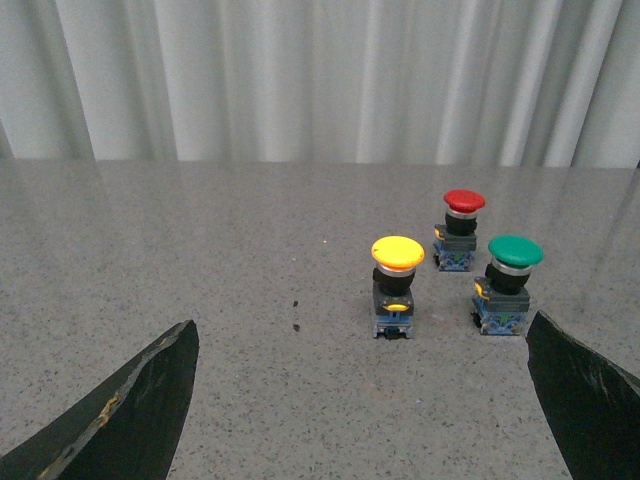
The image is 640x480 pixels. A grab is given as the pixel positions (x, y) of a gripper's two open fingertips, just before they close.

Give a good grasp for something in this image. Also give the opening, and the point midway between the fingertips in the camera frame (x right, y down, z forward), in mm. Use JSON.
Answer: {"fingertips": [[355, 277], [432, 288]], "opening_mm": 59, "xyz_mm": [57, 29, 308]}

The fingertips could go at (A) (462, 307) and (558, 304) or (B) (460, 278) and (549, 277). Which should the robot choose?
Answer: B

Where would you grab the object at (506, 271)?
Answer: [[470, 278], [542, 281]]

